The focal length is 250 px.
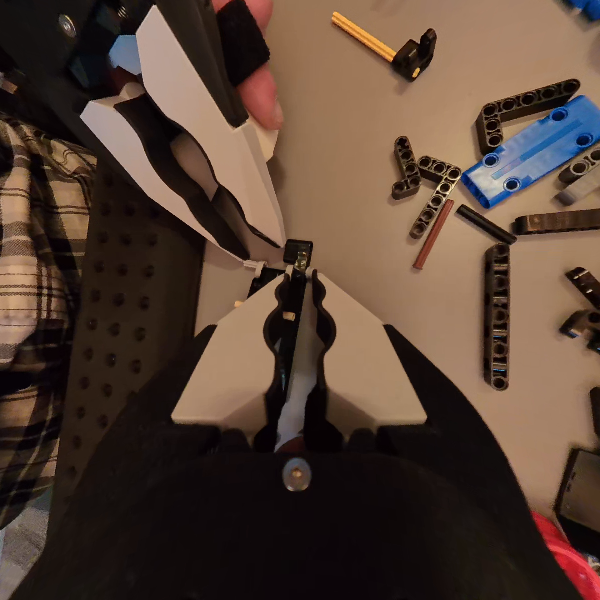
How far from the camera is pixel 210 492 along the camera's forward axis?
0.153 feet

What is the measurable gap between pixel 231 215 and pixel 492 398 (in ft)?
0.618

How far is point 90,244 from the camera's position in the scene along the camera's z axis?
19.0cm

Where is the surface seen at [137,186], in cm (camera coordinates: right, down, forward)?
(-8.9, -6.2, 13.8)

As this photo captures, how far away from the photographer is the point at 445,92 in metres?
0.141

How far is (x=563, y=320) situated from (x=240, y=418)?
15.2 centimetres

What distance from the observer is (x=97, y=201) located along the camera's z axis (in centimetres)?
19.1

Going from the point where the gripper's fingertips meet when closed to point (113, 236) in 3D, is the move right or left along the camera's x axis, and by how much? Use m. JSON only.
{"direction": "left", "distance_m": 0.136}

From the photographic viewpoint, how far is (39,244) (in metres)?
0.174

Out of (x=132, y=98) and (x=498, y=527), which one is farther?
(x=132, y=98)

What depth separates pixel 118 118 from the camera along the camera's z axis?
0.115 metres

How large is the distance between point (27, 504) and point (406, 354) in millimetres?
331

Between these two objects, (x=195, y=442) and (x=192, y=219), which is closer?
(x=195, y=442)

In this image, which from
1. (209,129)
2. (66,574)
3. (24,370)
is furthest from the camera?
(24,370)

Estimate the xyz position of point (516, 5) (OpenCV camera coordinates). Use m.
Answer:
(0.114, -0.155, 0.132)

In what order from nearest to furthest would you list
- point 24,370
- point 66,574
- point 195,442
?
point 66,574, point 195,442, point 24,370

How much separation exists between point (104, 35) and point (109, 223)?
11.6 cm

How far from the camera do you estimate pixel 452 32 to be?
14.1 centimetres

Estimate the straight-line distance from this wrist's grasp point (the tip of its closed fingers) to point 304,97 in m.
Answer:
0.120

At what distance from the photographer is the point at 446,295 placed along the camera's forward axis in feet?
0.444

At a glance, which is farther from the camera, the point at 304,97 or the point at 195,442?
the point at 304,97

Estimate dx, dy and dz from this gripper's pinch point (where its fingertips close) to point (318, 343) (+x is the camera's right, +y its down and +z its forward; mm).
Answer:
(11, 41, 2)

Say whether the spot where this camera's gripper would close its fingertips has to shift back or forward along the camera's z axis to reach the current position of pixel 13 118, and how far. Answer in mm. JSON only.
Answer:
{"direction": "forward", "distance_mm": 53}

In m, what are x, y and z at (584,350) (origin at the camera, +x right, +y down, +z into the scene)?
(0.132, 0.023, 0.117)

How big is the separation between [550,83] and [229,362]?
201mm

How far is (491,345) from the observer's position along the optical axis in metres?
0.120
